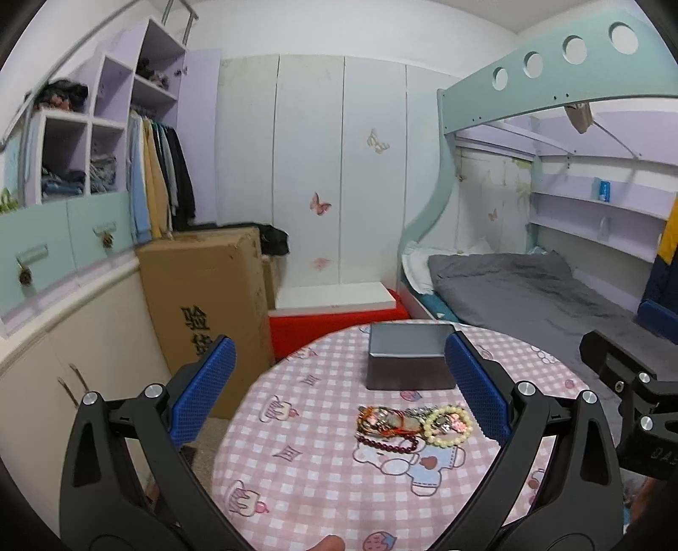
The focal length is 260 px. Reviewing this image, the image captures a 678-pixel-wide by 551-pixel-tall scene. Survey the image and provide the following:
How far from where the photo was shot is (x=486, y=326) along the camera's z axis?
2.874 ft

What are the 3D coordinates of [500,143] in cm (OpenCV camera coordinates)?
(111.5, -82.5, 144.9)

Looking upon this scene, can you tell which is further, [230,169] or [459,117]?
[230,169]

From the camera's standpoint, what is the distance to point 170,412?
0.06 metres

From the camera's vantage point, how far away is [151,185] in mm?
872

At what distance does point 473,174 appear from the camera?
153.5 centimetres

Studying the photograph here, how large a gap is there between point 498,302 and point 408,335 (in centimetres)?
85.0

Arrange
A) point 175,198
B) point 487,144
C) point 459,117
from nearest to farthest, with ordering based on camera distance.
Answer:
point 175,198 → point 459,117 → point 487,144

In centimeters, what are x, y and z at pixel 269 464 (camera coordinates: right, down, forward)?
(-8.1, 23.0, 22.3)

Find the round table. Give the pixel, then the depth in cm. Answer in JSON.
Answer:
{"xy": [305, 479], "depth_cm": 20.7}

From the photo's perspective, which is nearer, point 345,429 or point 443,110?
point 345,429

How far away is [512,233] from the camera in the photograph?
1.69 m

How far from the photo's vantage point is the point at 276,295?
1385 mm

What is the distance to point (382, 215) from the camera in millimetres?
1556

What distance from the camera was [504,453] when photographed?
4.0 centimetres

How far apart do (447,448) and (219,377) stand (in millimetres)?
292

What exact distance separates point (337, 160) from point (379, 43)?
89.1 cm

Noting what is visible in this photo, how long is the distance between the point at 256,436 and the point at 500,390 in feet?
1.01
